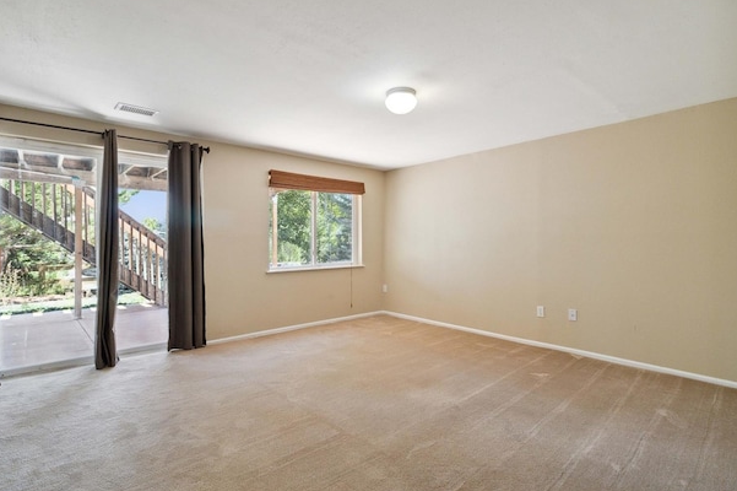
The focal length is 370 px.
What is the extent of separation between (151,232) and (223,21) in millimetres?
2952

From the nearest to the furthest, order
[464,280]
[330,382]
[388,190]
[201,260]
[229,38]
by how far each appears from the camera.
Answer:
1. [229,38]
2. [330,382]
3. [201,260]
4. [464,280]
5. [388,190]

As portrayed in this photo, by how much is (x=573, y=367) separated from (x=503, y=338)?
1060 mm

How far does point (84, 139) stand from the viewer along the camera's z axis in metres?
3.57

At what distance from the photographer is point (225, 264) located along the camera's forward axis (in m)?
4.44

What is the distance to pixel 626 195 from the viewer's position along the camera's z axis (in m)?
3.62

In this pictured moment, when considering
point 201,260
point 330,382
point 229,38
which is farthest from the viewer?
point 201,260

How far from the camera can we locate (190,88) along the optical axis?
2866 mm

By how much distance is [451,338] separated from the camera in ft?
15.1

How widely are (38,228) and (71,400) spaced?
1777mm

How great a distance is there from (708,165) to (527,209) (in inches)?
62.8

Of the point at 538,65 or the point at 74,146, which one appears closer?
the point at 538,65

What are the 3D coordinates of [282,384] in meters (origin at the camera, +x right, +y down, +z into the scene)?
(-0.73, 1.18, 3.09)

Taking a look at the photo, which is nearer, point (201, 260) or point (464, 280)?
point (201, 260)

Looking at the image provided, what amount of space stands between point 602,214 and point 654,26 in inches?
82.9

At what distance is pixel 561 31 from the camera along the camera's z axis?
2095mm

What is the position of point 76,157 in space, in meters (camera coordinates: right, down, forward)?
(-2.94, -0.88, 3.66)

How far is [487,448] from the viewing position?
2144 mm

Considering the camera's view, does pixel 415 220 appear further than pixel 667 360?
Yes

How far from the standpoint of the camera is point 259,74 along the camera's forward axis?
8.62 ft

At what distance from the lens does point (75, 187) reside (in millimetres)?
3678

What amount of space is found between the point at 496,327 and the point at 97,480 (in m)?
4.11

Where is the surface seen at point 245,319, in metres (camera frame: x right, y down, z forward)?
(-1.55, 0.94, 4.59)
